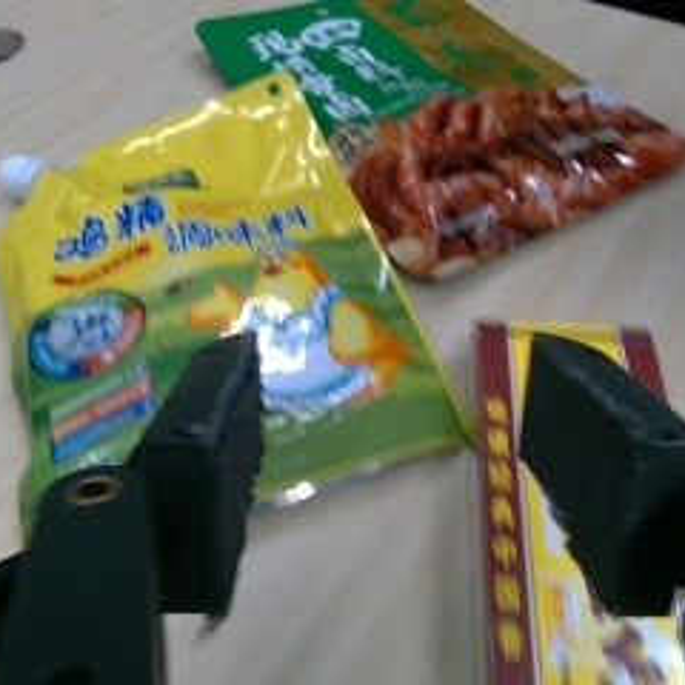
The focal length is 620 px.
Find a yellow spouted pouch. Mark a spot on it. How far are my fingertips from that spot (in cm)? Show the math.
Where the fingertips would meet: at (392, 384), depth ~ 11.4 cm
Yellow spouted pouch: at (206, 269), depth ~ 22.8 cm
Ahead = object depth - fingertip depth = 22.8 - 11.4 = 11.4 cm
Right of the fingertips ~ -5.9 cm
Down from the fingertips ~ -3.5 cm
Total distance = sqrt(ahead**2 + right**2 + down**2) = sqrt(11.4**2 + (-5.9)**2 + (-3.5)**2) = 13.3 cm
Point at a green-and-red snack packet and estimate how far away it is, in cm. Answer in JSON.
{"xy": [449, 129], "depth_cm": 29.4}
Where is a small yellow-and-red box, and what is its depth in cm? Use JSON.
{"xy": [555, 643], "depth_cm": 15.0}
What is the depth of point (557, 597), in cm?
15.6
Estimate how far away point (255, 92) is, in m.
0.296
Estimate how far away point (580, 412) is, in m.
0.082
